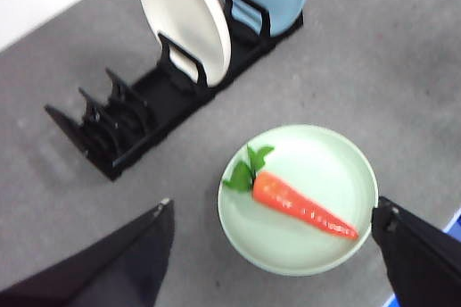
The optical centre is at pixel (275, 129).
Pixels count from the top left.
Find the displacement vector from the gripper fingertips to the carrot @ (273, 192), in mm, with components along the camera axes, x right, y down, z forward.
(-2, 51, 375)
